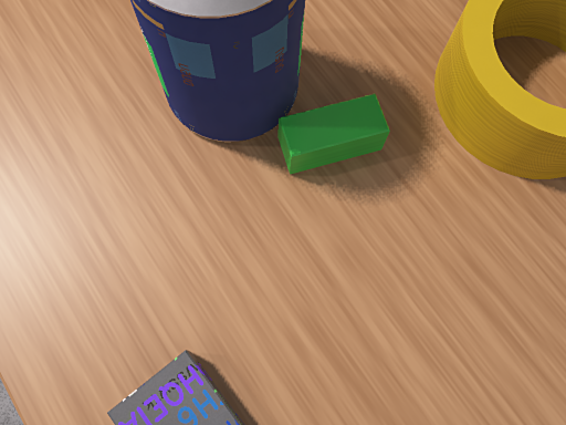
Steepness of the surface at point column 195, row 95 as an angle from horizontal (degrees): 90
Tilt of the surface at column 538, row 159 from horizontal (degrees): 90
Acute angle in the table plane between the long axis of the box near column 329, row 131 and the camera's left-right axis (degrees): 16
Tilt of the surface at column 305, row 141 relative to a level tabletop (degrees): 0
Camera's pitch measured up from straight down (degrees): 18
